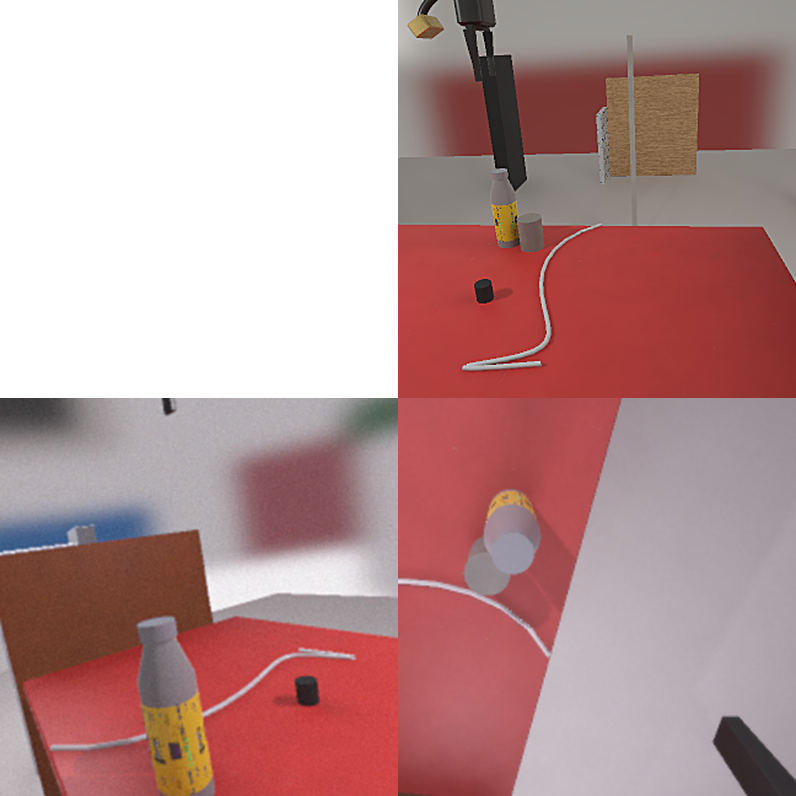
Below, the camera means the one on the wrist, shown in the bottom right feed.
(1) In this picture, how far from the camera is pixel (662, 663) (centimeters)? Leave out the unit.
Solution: 170
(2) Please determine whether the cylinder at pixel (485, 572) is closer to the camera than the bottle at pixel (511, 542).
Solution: no
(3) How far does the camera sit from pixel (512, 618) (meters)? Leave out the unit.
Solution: 0.42
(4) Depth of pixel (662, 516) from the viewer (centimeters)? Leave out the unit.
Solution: 140
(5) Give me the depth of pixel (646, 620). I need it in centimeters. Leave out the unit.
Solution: 158
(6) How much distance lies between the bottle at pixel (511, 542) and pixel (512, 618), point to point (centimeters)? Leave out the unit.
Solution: 20
